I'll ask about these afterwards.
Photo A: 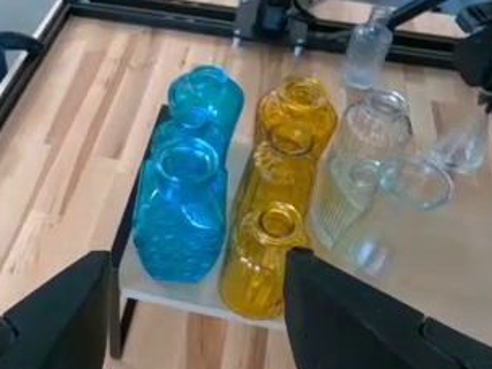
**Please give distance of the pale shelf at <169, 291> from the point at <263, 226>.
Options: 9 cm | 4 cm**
9 cm

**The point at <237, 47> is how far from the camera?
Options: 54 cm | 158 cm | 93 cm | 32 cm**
93 cm

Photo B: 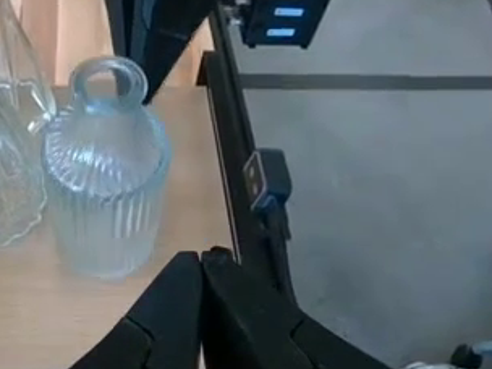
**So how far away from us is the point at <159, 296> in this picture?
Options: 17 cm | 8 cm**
8 cm

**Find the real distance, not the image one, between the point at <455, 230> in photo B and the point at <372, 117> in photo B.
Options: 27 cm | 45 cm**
45 cm

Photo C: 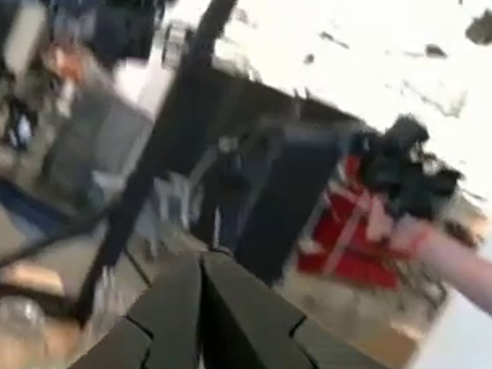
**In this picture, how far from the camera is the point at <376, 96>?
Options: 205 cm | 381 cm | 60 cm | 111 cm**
381 cm

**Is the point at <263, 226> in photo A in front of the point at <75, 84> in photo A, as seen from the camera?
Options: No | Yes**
Yes

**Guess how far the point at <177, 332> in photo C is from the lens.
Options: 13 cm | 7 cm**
7 cm

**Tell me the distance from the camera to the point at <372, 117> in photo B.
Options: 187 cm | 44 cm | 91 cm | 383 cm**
187 cm

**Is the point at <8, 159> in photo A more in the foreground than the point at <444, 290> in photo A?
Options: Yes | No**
No

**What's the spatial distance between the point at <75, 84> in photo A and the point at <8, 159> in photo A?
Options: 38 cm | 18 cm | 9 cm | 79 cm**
18 cm

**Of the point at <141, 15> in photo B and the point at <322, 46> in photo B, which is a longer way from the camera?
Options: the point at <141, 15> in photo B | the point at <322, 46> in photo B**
the point at <322, 46> in photo B

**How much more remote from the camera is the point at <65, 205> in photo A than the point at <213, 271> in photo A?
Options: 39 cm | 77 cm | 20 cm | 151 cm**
20 cm

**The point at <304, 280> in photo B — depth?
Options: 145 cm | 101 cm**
145 cm

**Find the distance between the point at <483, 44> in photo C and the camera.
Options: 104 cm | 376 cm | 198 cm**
376 cm

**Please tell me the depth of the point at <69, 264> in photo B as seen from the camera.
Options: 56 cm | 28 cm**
28 cm

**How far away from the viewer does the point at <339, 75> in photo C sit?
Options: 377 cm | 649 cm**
377 cm

